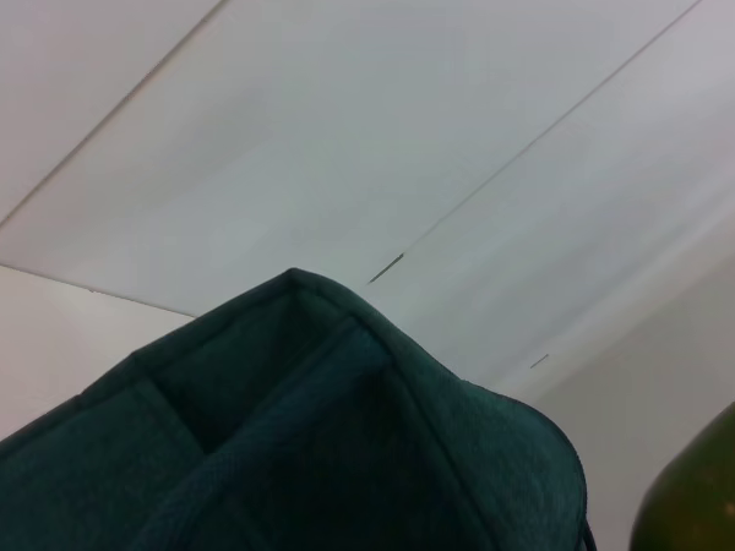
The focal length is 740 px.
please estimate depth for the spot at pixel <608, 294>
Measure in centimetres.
~128.4 cm.
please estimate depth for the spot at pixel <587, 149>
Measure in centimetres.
~76.0 cm.
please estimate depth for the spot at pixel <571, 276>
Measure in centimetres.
~107.7 cm.
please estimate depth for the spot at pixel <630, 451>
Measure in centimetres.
~160.0 cm.
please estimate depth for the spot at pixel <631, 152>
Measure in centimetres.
~83.0 cm.
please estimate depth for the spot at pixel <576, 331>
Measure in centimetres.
~136.9 cm.
